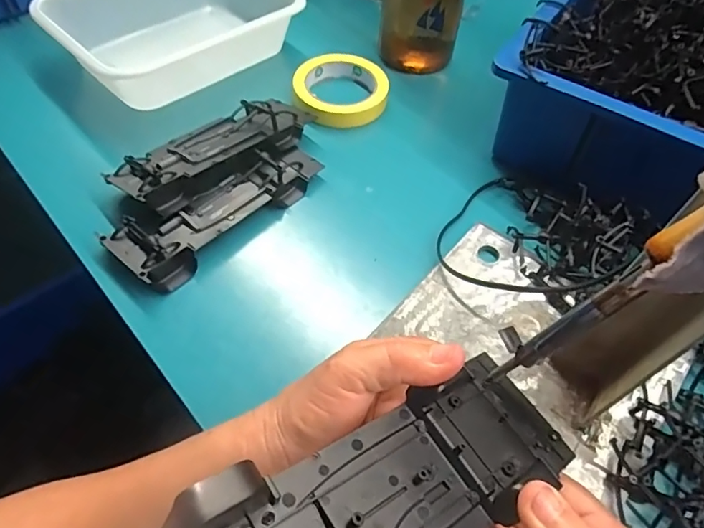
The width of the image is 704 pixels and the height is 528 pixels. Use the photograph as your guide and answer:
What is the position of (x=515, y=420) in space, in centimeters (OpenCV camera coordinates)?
(8.8, 8.4, 27.3)

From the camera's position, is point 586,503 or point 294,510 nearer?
point 294,510

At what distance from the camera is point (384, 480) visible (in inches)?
9.07

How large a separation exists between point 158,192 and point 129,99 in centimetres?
14.8

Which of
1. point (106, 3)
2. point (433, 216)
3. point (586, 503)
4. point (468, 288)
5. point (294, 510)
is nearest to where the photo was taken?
point (294, 510)

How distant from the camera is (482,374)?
0.285 meters

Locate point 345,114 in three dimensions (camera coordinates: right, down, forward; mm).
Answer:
(-7, -156, 530)

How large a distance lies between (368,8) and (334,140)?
0.936 ft

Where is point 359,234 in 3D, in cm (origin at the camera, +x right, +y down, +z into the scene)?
(0.7, -2.6, 45.2)

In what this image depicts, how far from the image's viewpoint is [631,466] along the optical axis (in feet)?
1.081

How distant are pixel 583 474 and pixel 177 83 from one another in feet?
1.627

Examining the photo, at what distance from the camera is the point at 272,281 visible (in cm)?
42.2

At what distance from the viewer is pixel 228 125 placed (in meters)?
0.481

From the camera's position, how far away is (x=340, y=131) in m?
0.525

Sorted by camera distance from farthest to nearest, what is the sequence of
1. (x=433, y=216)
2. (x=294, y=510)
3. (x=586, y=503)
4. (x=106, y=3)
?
(x=106, y=3), (x=433, y=216), (x=586, y=503), (x=294, y=510)

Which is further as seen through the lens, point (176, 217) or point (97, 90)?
point (97, 90)

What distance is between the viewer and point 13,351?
88.1cm

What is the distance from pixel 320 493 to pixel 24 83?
53.7 cm

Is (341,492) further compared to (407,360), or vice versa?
(407,360)

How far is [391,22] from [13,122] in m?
0.404

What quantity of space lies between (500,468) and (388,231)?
0.805 ft

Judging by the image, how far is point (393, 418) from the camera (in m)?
0.254

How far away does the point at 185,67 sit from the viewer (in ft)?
1.665
